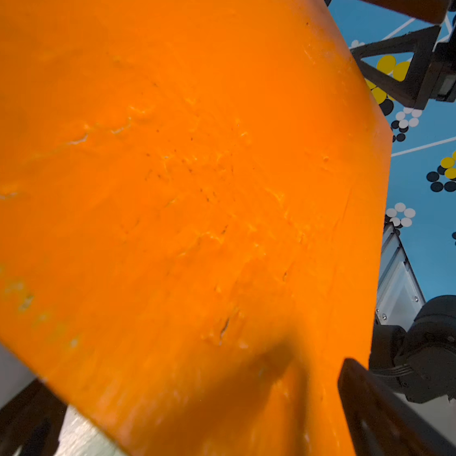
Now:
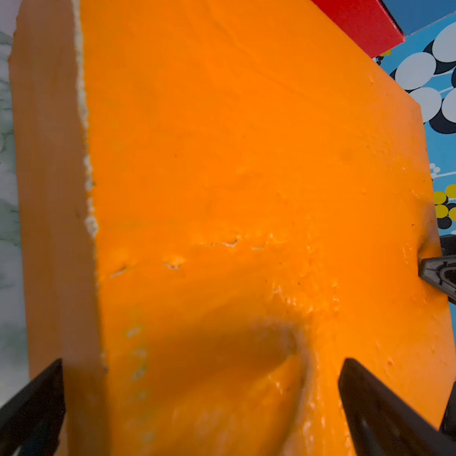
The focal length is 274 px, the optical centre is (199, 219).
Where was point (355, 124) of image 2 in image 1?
out of view
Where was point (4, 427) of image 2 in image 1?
on the gripper
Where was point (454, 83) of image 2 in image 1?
out of view
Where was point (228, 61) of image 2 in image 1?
out of view
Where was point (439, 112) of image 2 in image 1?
out of view
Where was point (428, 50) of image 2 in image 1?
out of view
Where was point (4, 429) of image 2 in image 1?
on the gripper
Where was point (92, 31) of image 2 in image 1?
out of view
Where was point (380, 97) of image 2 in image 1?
out of view
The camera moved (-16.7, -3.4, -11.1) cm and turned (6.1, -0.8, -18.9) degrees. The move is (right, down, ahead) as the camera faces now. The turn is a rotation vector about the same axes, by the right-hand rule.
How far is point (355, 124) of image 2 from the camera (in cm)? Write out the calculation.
Same point in image 1: out of view, so can't triangulate
Estimated depth ≈ 17.9 cm
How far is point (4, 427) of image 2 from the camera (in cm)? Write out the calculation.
Same point in image 1: it moves with the camera, so can't triangulate
Estimated depth ≈ 6.7 cm
